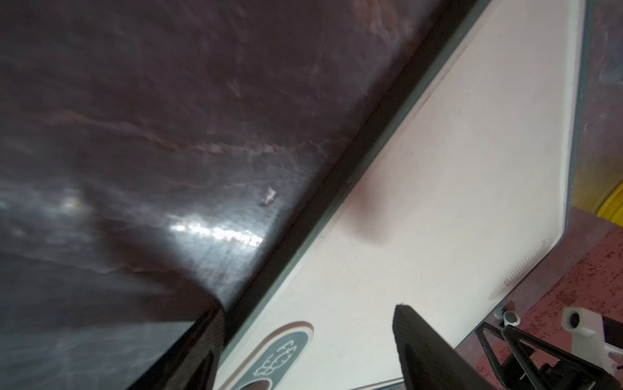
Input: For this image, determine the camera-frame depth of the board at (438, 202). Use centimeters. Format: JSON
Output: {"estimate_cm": 11.7}
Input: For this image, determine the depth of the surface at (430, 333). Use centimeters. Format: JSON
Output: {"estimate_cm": 7.5}
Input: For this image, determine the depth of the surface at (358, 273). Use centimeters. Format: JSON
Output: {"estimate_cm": 12.1}
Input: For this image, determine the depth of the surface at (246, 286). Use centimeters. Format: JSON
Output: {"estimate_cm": 9.8}
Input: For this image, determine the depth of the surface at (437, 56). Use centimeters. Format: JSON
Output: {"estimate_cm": 7.7}
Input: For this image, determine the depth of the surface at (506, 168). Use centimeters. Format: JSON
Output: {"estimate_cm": 12.8}
